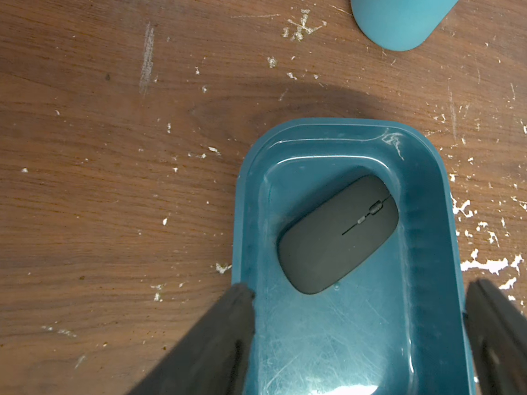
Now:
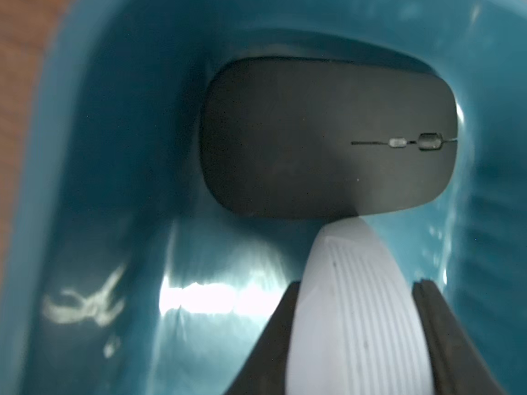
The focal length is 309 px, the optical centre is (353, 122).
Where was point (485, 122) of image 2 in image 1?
[398, 170]
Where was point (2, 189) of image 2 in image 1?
[194, 245]
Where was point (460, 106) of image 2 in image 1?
[385, 166]
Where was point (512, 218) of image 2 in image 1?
[420, 214]
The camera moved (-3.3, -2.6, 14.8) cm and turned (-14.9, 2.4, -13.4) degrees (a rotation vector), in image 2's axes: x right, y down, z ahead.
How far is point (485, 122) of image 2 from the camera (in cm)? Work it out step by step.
In image 1: (398, 170)
Lens distortion: small
Without the rotation = (398, 170) rotated by (14.9, -2.4, 13.4) degrees = (382, 97)
Shift in x = 382 - 485 = -103 px
Pixels from centre = 382 - 353 = 29 px
Depth = (focal length · move right - pixels from centre · move ahead) / shift = (309 · (-3.3) - 29 · 14.8) / (-103) = (-1019.7 - 429.2) / (-103) = -1448.9 / (-103) = 14.1 cm
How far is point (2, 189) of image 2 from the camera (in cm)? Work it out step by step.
In image 1: (194, 245)
Lens distortion: small, but non-square pixels can throw off triangulation
Depth ≈ 9.8 cm
